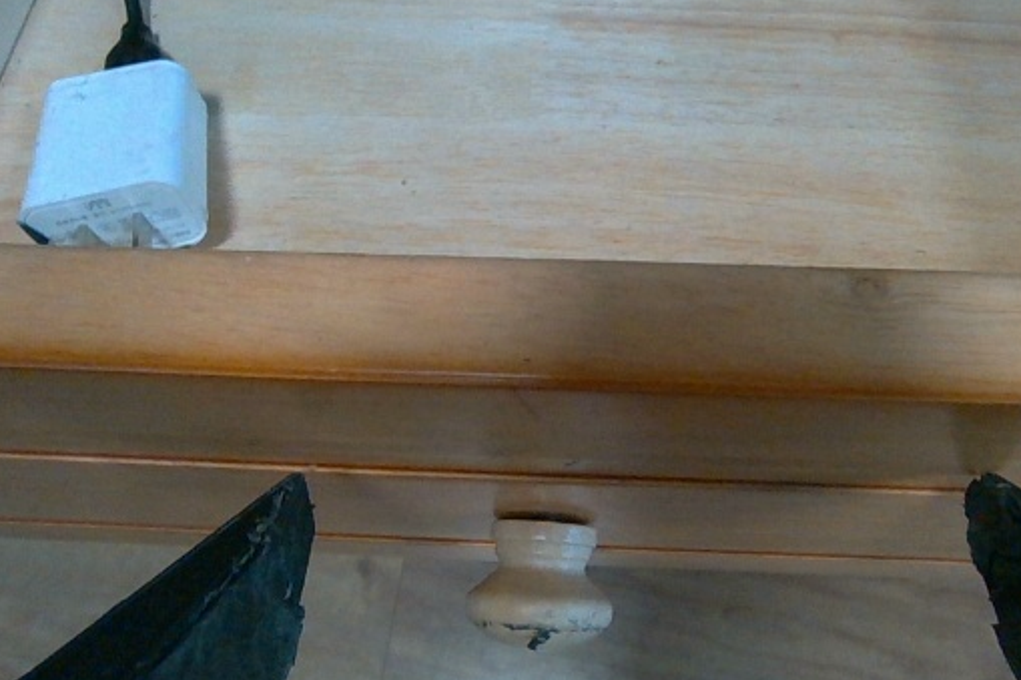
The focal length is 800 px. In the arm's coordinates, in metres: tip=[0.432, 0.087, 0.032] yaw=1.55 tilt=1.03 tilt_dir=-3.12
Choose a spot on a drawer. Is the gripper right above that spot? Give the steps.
Drawer: at (562, 325)
Spot straight below the gripper: (626, 491)
Gap right in the image ~ -0.006 m
Gap up in the image ~ 0.010 m
Image right, in the arm's axes = (cos(yaw), sin(yaw)) = (cos(1.55), sin(1.55)) = (0.021, 1.000)
Image up, in the arm's axes = (-sin(yaw), cos(yaw)) = (-1.000, 0.021)
Move = gap right * image right + gap up * image up = -0.006 * (0.021, 1.000) + 0.010 * (-1.000, 0.021) = (-0.010, -0.006) m
New position = tip + move = (0.432, 0.087) + (-0.010, -0.006) = (0.422, 0.081) m
Distance to move = sqrt((-0.010)**2 + (-0.006)**2) = 0.012 m
Lined up (within 0.02 m)? 0.012 < 0.02, so yes
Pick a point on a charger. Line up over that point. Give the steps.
Charger: at (117, 155)
Spot straight below the gripper: (626, 491)
Gap right in the image ~ -0.113 m
Gap up in the image ~ 0.090 m
Image right, in the arm's axes = (cos(yaw), sin(yaw)) = (cos(1.55), sin(1.55)) = (0.021, 1.000)
Image up, in the arm's axes = (-sin(yaw), cos(yaw)) = (-1.000, 0.021)
Move = gap right * image right + gap up * image up = -0.113 * (0.021, 1.000) + 0.090 * (-1.000, 0.021) = (-0.092, -0.111) m
New position = tip + move = (0.432, 0.087) + (-0.092, -0.111) = (0.340, -0.024) m
Distance to move = sqrt((-0.092)**2 + (-0.111)**2) = 0.144 m
Lined up before the move (within 0.02 m)? 0.144 >= 0.02, so no
